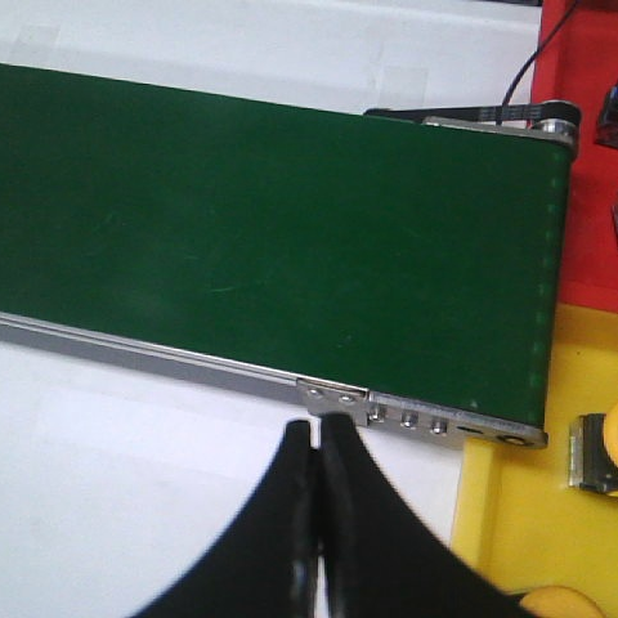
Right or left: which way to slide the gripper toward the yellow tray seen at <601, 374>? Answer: right
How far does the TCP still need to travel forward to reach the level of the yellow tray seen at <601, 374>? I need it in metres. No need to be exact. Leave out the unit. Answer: 0.21
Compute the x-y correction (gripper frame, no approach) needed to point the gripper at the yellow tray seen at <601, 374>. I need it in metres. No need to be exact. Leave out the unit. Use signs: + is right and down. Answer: [0.15, 0.09]
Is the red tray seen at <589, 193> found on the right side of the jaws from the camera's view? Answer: Yes.
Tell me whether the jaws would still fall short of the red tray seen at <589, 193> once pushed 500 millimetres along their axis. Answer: No.
